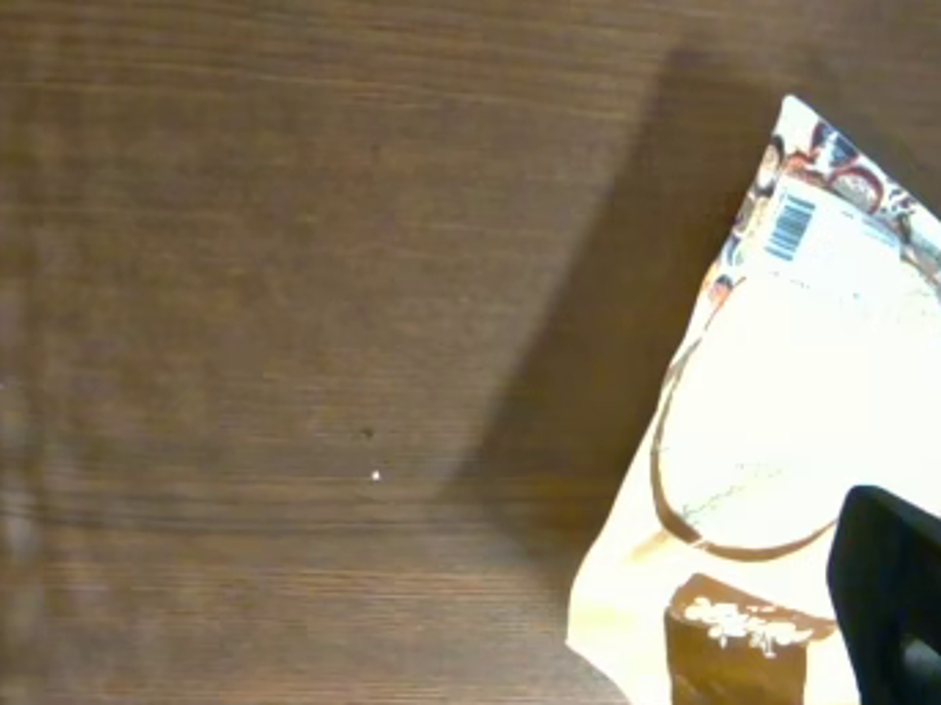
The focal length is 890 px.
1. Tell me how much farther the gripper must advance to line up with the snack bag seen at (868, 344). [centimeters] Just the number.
19
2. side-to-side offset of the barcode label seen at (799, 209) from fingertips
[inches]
right by 6
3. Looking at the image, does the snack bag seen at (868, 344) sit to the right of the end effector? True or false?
True
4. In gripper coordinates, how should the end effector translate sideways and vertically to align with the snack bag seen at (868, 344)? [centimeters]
right by 17; down by 10
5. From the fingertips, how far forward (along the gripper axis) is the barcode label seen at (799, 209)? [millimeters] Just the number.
218
